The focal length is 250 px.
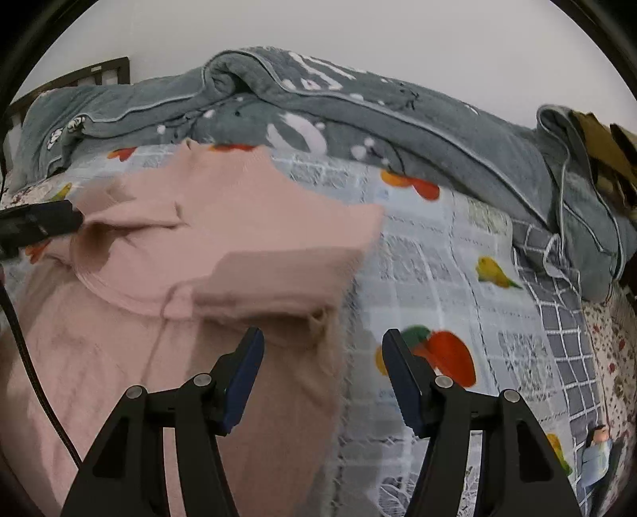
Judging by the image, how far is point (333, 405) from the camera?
0.12 m

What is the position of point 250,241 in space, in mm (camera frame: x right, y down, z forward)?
(-62, -25, 204)

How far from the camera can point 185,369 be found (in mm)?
124

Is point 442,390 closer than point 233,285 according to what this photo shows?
Yes

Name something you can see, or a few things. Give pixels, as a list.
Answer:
- white wall [358, 28]

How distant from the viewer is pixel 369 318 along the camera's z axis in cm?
18.3

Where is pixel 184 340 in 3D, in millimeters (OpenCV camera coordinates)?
(-90, 45, 138)

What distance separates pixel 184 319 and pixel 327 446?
122mm

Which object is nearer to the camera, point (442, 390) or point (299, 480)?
point (442, 390)

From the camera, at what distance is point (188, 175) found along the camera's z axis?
26.3cm

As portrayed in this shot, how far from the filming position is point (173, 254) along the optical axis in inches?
7.13

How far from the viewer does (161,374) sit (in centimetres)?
11.7

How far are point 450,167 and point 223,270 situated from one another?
0.31 meters

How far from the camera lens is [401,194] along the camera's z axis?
279 mm

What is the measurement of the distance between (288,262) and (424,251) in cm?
16.3

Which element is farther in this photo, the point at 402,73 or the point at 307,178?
the point at 402,73

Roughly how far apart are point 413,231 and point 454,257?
0.190 feet

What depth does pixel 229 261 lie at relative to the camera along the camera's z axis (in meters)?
0.18
